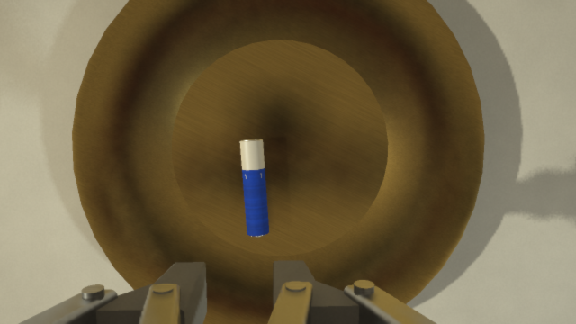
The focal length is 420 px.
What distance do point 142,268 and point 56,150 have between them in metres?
0.070

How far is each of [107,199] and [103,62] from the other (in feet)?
0.196

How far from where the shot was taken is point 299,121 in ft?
0.650

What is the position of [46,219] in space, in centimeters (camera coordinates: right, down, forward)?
(-11.7, 2.8, 20.4)

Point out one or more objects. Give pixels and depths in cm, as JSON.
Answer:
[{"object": "plate", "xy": [324, 123], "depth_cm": 19.9}, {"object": "battery", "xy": [255, 187], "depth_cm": 19.0}]

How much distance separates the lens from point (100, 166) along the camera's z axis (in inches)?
7.34

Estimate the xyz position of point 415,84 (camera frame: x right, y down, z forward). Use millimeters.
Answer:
(57, -35, 190)

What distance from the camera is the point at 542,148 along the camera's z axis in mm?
207

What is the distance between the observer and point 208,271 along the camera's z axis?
0.650 ft

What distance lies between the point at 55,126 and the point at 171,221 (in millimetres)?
71

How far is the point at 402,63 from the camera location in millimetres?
190

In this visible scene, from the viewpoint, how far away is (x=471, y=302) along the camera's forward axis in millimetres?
214

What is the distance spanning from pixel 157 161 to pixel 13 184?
7.2 cm

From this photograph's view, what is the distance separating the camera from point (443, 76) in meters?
0.186

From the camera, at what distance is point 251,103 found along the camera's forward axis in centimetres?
19.7

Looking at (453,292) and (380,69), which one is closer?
(380,69)

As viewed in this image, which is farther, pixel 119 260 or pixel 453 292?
pixel 453 292
